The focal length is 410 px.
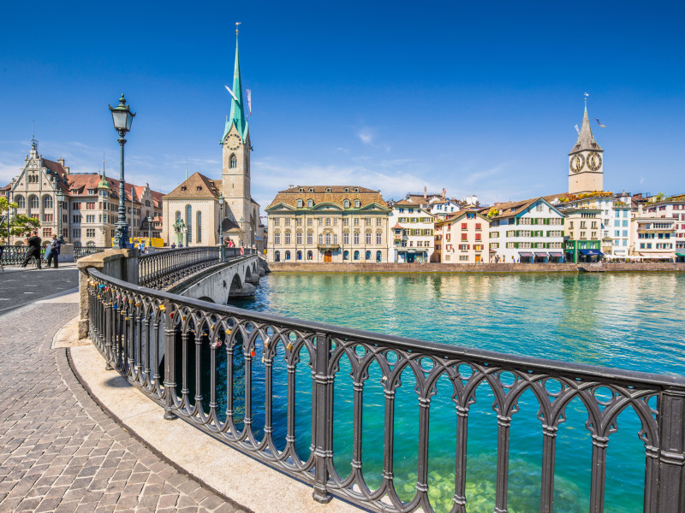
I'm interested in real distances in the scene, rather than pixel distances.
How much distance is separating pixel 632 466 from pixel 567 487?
222cm

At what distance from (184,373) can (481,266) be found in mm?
64442

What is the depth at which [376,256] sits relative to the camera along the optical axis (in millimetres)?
72062

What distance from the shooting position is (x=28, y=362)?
571 cm

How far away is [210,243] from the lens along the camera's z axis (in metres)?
72.8

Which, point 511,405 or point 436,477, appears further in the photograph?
point 436,477

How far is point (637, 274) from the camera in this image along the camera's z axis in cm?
6294

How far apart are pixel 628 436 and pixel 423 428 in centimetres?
1092

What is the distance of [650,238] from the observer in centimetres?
7694

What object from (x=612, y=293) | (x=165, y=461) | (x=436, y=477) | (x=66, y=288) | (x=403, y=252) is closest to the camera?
(x=165, y=461)

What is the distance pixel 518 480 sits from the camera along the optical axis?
25.7ft

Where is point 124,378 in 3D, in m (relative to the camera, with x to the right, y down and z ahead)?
(-2.57, 1.44, 4.79)

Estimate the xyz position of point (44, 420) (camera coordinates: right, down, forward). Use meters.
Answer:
(-2.83, 1.56, 3.86)

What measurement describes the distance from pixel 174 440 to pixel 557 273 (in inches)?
2747

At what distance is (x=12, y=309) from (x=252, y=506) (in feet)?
35.8

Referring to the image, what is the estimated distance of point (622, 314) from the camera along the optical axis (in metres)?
26.9

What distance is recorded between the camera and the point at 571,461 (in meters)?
8.70

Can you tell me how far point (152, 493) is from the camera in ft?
8.98

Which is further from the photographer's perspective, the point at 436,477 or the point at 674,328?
the point at 674,328

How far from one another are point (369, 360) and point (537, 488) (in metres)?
7.13

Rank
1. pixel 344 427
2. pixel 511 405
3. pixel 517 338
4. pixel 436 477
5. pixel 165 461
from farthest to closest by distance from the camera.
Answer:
1. pixel 517 338
2. pixel 344 427
3. pixel 436 477
4. pixel 165 461
5. pixel 511 405

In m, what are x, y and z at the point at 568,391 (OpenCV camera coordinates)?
(1.04, 0.62, 1.87)

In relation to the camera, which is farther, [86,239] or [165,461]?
[86,239]
